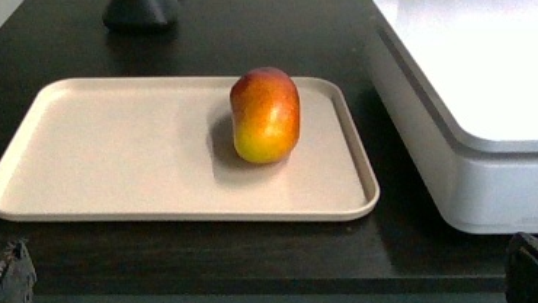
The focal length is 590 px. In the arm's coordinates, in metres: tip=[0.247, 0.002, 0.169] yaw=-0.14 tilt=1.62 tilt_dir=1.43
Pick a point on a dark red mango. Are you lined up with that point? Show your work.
Dark red mango: at (266, 117)
Spot straight below the gripper: below the image
Error right in the image ~ 0.037 m
Error up in the image ~ 0.342 m
Image right, in the arm's axes = (cos(yaw), sin(yaw)) = (cos(-0.14), sin(-0.14)) = (0.990, -0.140)
Image up, in the arm's axes = (-sin(yaw), cos(yaw)) = (0.140, 0.990)
Move = error right * image right + error up * image up = 0.037 * (0.990, -0.140) + 0.342 * (0.140, 0.990) = (0.085, 0.333) m
New position = tip + move = (0.247, 0.002) + (0.085, 0.333) = (0.332, 0.335) m
Length of the move = sqrt(0.085**2 + 0.333**2) = 0.344 m
Lined up (within 0.02 m)? 0.344 >= 0.02, so no
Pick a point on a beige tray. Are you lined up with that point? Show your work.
Beige tray: at (130, 160)
Spot straight below the gripper: below the image
Error right in the image ~ -0.078 m
Error up in the image ~ 0.353 m
Image right, in the arm's axes = (cos(yaw), sin(yaw)) = (cos(-0.14), sin(-0.14)) = (0.990, -0.140)
Image up, in the arm's axes = (-sin(yaw), cos(yaw)) = (0.140, 0.990)
Move = error right * image right + error up * image up = -0.078 * (0.990, -0.140) + 0.353 * (0.140, 0.990) = (-0.028, 0.360) m
New position = tip + move = (0.247, 0.002) + (-0.028, 0.360) = (0.219, 0.362) m
Length of the move = sqrt((-0.028)**2 + 0.360**2) = 0.361 m
Lined up (within 0.02 m)? 0.361 >= 0.02, so no
